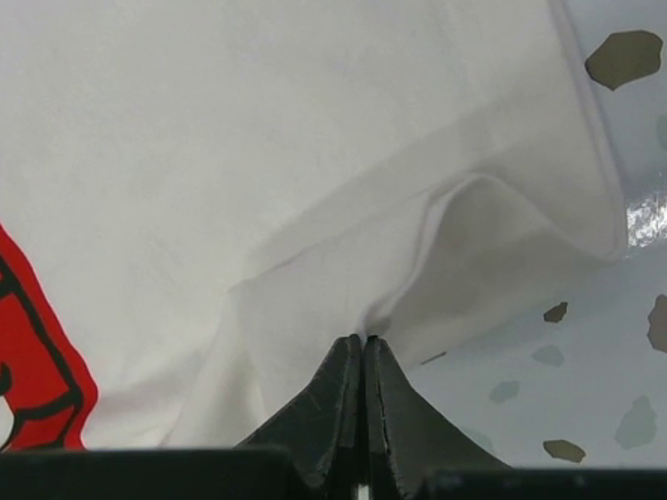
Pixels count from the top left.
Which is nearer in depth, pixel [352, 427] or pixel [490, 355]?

Pixel [352, 427]

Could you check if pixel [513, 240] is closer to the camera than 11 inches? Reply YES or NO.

YES

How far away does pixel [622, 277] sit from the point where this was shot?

Approximately 6.7 inches

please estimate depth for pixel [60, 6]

Approximately 8.2 inches

